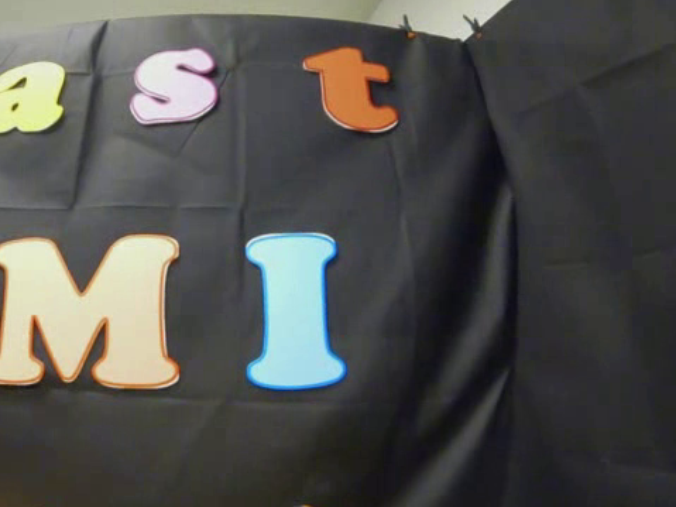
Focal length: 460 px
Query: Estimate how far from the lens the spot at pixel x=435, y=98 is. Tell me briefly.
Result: That's 106.2 cm.
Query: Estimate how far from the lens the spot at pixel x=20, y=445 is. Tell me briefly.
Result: That's 57.9 cm.
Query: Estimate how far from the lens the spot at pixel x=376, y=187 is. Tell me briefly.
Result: That's 93.1 cm.
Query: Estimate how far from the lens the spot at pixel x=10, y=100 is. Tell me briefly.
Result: That's 80.8 cm.
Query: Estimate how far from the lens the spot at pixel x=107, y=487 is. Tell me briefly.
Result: That's 60.2 cm.
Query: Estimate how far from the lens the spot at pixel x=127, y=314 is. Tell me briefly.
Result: That's 71.2 cm.
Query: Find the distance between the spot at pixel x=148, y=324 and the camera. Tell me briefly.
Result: Somewhere near 71.7 cm.
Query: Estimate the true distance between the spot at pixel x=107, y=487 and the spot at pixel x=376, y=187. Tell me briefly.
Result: roughly 82.5 cm
